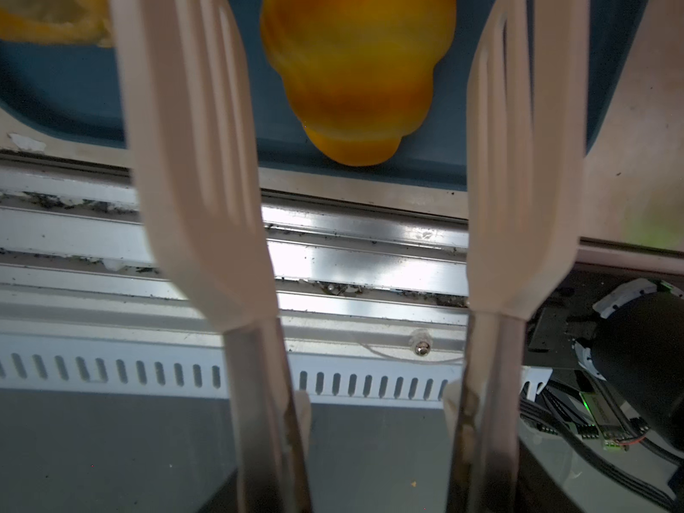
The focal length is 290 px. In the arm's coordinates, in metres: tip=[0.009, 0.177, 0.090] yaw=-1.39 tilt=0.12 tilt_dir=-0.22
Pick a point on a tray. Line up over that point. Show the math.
Tray: pixel (54, 86)
Where the gripper would land: (373, 287)
Gap right in the image ~ -0.135 m
Gap up in the image ~ 0.098 m
Image right, in the arm's axes = (cos(yaw), sin(yaw)) = (cos(-1.39), sin(-1.39)) = (0.180, -0.984)
Image up, in the arm's axes = (-sin(yaw), cos(yaw)) = (0.984, 0.180)
Move = gap right * image right + gap up * image up = -0.135 * (0.180, -0.984) + 0.098 * (0.984, 0.180) = (0.072, 0.150) m
Goal = tip + move = (0.009, 0.177) + (0.072, 0.150) = (0.081, 0.327) m
Distance to move = sqrt(0.072**2 + 0.150**2) = 0.166 m
Lined up to begin with (within 0.02 m)? 0.166 >= 0.02, so no
